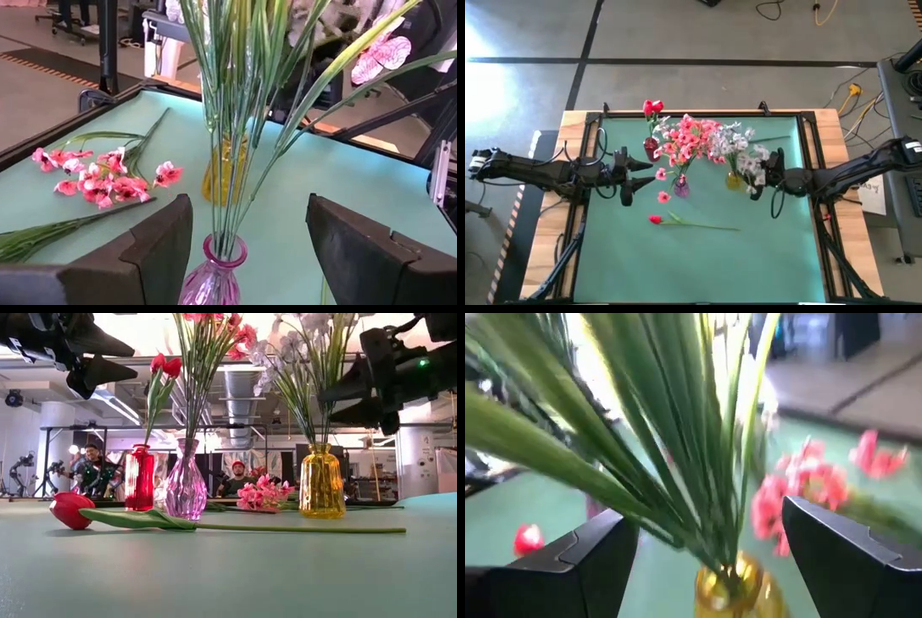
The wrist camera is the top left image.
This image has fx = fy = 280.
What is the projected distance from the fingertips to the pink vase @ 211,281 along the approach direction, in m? 0.09 meters
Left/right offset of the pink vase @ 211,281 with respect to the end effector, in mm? 24 millimeters to the left
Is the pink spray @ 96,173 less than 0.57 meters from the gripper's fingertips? yes
